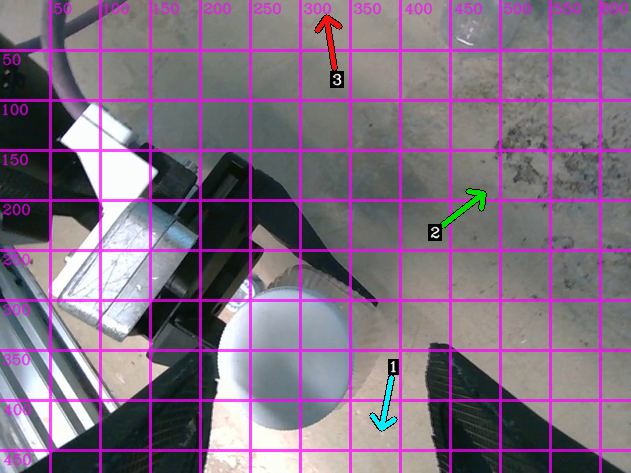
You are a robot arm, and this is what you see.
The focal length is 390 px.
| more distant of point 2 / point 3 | point 3 |
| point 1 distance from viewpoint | 11.4 inches |
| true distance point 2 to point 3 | 8.9 inches |
